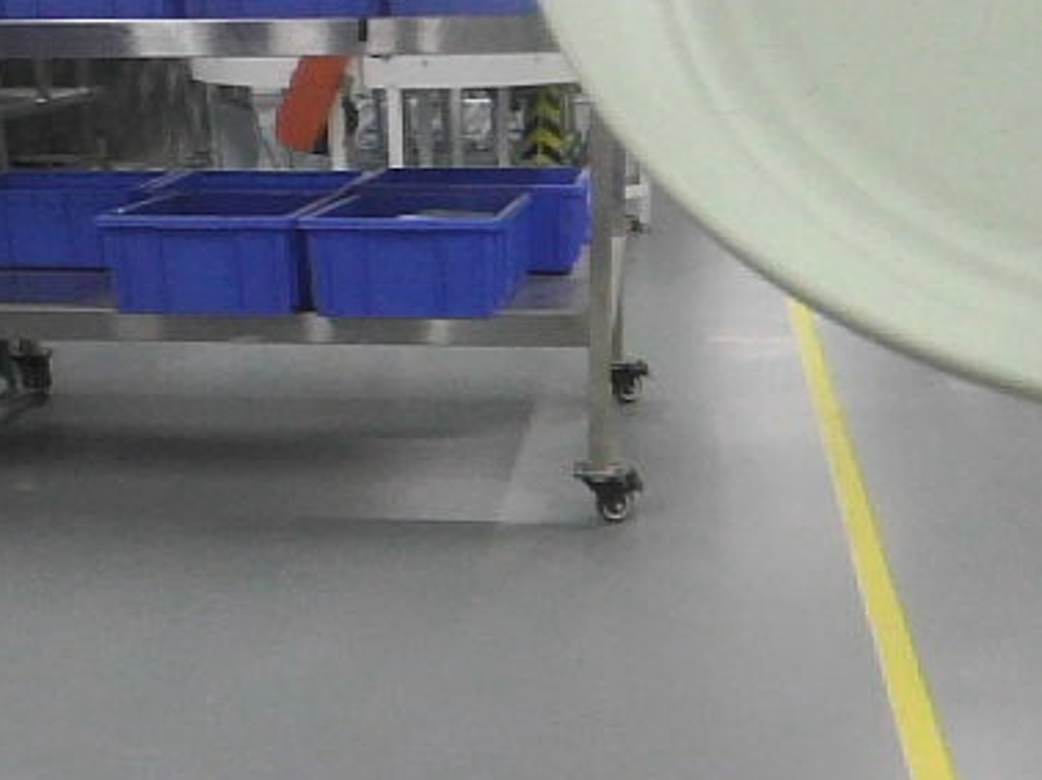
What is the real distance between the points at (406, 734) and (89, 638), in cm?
61.6
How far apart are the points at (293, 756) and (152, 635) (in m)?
0.508
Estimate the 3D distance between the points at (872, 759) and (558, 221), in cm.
142.9
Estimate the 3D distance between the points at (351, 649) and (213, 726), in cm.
30.8
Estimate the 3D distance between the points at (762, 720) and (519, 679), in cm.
37.5
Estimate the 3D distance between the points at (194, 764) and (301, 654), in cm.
35.2
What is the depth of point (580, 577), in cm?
229.7
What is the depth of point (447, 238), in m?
2.345
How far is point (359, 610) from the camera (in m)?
2.211
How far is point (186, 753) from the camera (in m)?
1.796
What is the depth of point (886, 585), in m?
2.239
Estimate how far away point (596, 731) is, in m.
1.853
